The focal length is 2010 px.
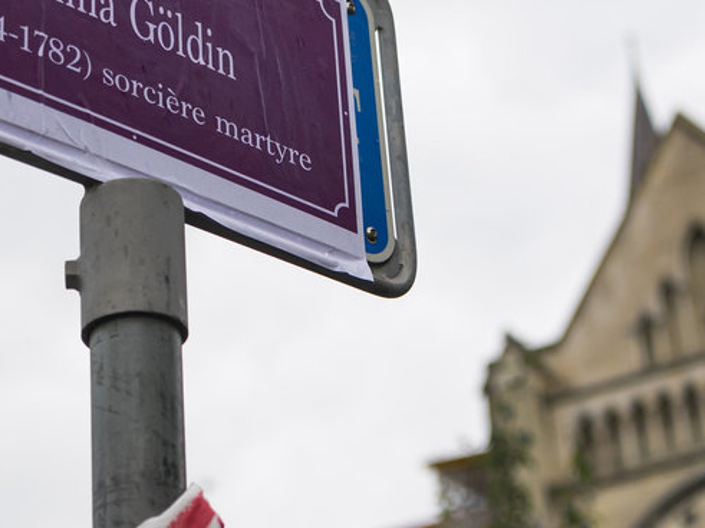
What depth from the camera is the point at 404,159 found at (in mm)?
3015

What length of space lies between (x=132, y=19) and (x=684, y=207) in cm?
4254

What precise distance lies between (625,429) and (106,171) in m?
40.3

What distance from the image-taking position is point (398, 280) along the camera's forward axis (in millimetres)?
2905

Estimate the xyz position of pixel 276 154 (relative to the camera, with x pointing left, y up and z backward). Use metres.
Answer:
(0.11, 0.15, -2.81)

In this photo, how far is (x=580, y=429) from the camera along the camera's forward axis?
4271cm

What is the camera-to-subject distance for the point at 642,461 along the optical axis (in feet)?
136

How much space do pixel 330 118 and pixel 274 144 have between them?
16 cm

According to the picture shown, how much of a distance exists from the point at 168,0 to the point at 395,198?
0.48 metres

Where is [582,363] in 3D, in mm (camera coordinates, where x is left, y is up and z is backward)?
(-4943, -2149, -43581)

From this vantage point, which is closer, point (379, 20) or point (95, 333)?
point (95, 333)

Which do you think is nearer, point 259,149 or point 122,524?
point 122,524

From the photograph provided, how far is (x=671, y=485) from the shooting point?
40.9m

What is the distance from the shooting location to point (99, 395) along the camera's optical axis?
2369mm

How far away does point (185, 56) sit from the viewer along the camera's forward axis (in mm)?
2730

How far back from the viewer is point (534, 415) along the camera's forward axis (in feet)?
139

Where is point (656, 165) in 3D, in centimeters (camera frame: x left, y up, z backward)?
(-675, 219, -4493)

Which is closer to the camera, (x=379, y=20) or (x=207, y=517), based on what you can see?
(x=207, y=517)

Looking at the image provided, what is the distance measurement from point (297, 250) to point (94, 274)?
407 millimetres

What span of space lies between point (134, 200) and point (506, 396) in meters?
39.3

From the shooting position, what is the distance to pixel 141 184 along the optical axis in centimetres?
252
